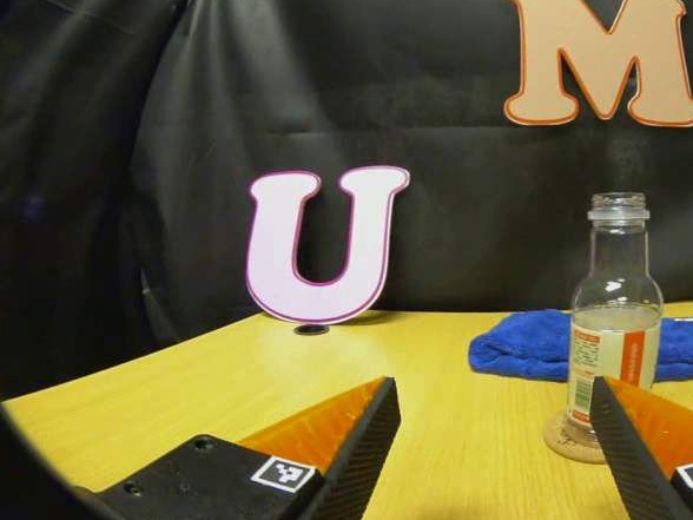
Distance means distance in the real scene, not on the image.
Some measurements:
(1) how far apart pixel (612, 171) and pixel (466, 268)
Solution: 11.6 in
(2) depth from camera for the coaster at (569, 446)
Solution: 7.5 in
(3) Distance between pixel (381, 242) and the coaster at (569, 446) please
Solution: 17.1 in
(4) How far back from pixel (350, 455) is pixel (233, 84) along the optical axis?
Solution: 23.1 in
